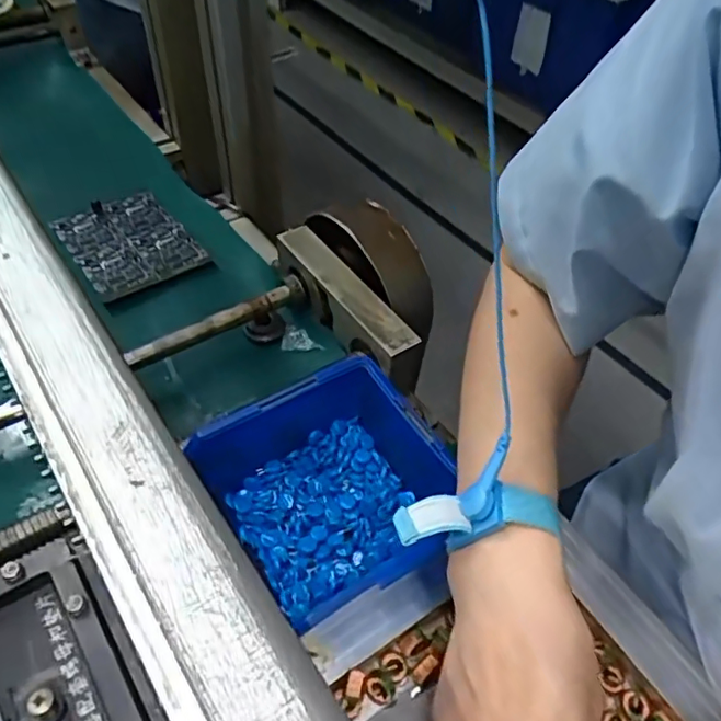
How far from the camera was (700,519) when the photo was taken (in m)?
0.231

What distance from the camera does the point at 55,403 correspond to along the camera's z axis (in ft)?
0.943

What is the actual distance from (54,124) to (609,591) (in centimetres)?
69.0

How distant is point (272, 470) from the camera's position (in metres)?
0.381

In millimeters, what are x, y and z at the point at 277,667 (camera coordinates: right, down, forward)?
(-29, 108, 220)

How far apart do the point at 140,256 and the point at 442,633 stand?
0.359 metres

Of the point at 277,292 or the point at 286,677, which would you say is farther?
the point at 277,292

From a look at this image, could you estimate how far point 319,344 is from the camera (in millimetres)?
459

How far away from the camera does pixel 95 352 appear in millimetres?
304

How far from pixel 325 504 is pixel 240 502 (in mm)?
51

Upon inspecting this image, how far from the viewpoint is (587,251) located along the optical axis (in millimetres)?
284

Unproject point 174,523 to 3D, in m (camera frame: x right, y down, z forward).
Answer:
(-0.074, 0.065, 0.252)

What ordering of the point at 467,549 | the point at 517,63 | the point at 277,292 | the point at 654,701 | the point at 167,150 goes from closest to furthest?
the point at 467,549, the point at 654,701, the point at 277,292, the point at 167,150, the point at 517,63

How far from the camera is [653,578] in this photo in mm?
397

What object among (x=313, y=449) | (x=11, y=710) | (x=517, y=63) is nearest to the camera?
(x=11, y=710)

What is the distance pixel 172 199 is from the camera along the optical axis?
0.561 m

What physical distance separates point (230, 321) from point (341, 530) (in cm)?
16.7

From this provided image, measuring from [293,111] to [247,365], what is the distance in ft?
2.406

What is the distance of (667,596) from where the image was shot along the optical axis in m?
0.377

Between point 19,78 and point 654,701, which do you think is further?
point 19,78

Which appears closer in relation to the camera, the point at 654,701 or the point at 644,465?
the point at 654,701

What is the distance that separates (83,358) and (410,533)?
6.85 inches

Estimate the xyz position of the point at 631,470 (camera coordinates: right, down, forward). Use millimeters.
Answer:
(211, 86, 489)
